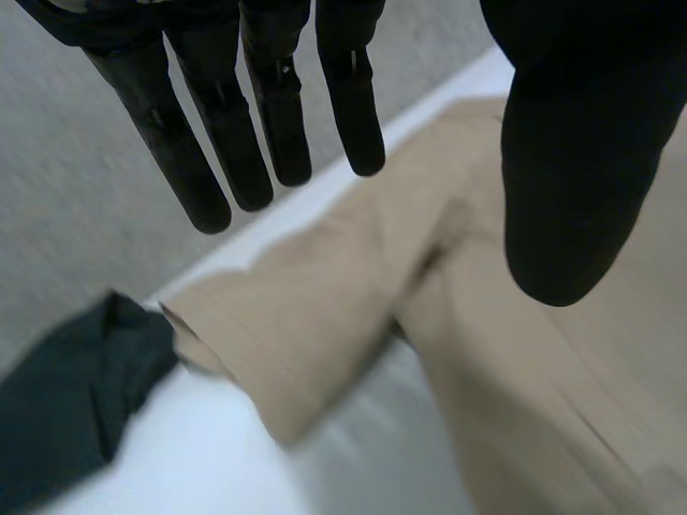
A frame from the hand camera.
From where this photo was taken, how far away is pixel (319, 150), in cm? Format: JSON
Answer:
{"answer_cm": 73.6}
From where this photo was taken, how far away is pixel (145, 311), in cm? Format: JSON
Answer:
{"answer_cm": 47.7}
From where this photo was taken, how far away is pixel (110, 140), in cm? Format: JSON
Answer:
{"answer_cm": 58.9}
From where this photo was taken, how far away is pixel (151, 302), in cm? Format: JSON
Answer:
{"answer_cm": 62.8}
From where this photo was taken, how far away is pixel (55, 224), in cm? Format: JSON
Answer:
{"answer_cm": 57.7}
